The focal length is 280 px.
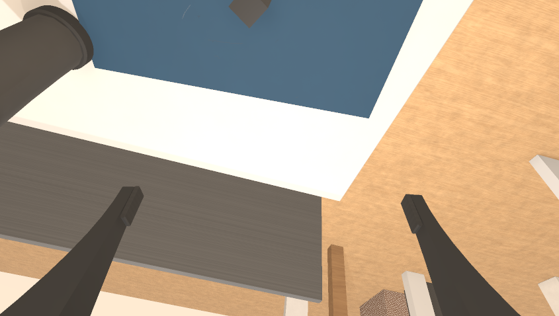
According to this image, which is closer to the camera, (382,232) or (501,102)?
(501,102)

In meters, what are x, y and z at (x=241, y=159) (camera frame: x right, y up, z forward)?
(-0.079, -0.003, 0.577)

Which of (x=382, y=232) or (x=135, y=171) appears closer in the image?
(x=135, y=171)

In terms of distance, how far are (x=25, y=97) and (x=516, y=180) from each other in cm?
223.1

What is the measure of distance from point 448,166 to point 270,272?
1.485 m

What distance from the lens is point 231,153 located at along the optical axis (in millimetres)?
567

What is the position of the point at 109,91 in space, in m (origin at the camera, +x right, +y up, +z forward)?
(-0.303, 0.119, 0.494)

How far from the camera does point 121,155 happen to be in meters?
0.767

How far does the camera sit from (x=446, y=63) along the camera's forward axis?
1261mm

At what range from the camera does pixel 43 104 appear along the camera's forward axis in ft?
1.741

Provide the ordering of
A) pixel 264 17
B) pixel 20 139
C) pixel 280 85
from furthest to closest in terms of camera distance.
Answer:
pixel 20 139 > pixel 280 85 > pixel 264 17

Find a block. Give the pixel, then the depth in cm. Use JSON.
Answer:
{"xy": [249, 9], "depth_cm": 34.2}

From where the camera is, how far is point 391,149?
1.635m

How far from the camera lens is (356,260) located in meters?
2.584

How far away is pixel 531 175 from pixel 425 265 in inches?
48.48

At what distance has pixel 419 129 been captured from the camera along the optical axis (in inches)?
59.86

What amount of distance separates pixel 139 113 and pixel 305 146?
12.53 inches

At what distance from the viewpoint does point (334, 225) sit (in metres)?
2.232
